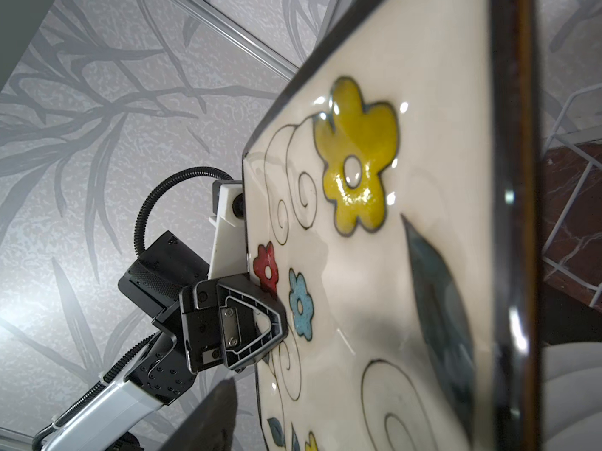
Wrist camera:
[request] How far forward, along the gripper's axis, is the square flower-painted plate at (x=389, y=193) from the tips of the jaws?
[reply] about 0.009 m
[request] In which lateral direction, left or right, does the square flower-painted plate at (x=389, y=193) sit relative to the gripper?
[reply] right
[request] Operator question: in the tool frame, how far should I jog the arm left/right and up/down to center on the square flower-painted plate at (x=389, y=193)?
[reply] right by 0.016 m, up by 0.061 m
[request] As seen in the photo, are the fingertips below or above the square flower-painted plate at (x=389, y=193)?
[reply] below
